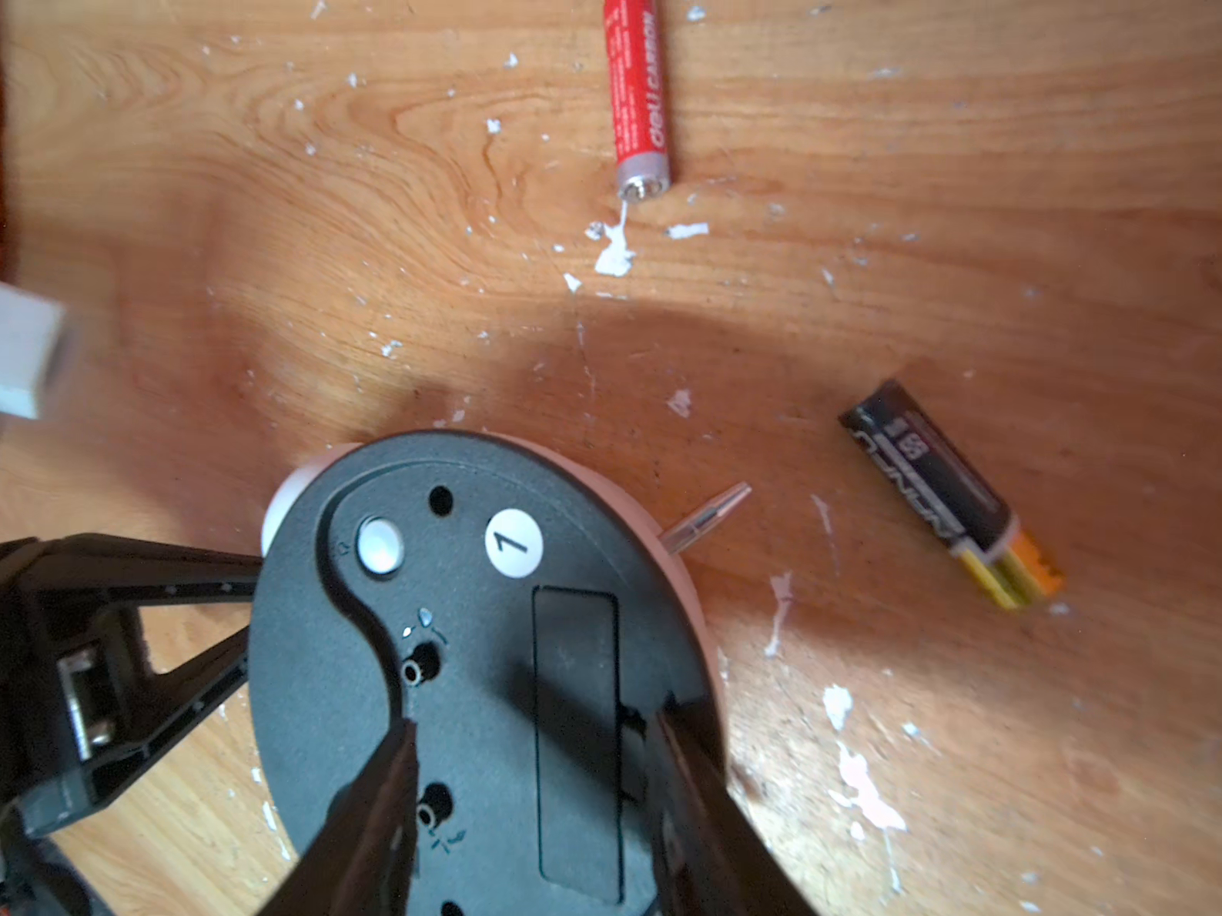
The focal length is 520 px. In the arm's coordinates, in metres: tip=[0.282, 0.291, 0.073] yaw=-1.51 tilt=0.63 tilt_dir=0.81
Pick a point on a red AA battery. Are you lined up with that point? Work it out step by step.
Red AA battery: pixel (636, 68)
Spot straight below the gripper: (555, 726)
Gap right in the image ~ 0.004 m
Gap up in the image ~ 0.140 m
Image right, in the arm's axes = (cos(yaw), sin(yaw)) = (cos(-1.51), sin(-1.51)) = (0.061, -0.998)
Image up, in the arm's axes = (-sin(yaw), cos(yaw)) = (0.998, 0.061)
Move = gap right * image right + gap up * image up = 0.004 * (0.061, -0.998) + 0.140 * (0.998, 0.061) = (0.140, 0.005) m
New position = tip + move = (0.282, 0.291) + (0.140, 0.005) = (0.422, 0.296) m
Length of the move = sqrt(0.140**2 + 0.005**2) = 0.140 m
Lined up (within 0.02 m)? 0.140 >= 0.02, so no
